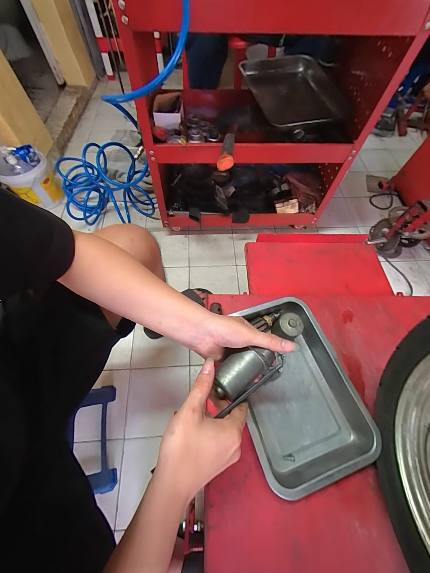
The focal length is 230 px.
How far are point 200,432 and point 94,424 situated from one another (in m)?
0.580

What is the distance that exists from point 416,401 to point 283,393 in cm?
20.8

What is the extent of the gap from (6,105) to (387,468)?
1628 mm

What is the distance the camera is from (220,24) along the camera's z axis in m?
0.467

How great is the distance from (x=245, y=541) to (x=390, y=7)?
0.980 m

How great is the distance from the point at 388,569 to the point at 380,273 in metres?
0.556

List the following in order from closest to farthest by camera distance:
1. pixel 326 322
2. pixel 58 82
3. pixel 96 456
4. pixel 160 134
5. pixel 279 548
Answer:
pixel 279 548, pixel 326 322, pixel 96 456, pixel 160 134, pixel 58 82

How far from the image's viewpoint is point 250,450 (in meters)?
0.418

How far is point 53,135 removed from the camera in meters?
1.279

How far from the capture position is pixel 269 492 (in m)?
0.397

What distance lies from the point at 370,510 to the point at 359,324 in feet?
1.074

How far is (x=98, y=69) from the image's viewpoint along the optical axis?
1687 mm

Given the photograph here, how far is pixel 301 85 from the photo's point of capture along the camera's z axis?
0.901 meters

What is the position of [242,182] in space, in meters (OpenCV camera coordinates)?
(0.131, -0.489, 1.093)

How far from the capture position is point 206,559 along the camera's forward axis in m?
0.353

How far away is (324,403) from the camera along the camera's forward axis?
455 mm

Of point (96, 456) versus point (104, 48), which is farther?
point (104, 48)

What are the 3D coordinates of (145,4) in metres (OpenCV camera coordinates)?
(-0.134, -0.543, 0.449)

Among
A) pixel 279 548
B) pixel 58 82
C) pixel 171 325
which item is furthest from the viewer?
pixel 58 82

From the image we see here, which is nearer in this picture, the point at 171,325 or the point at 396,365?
the point at 171,325

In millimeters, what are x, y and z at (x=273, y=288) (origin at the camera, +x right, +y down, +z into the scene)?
(145, 5, 573)

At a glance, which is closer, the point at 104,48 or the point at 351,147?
the point at 351,147

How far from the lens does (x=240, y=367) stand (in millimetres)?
324
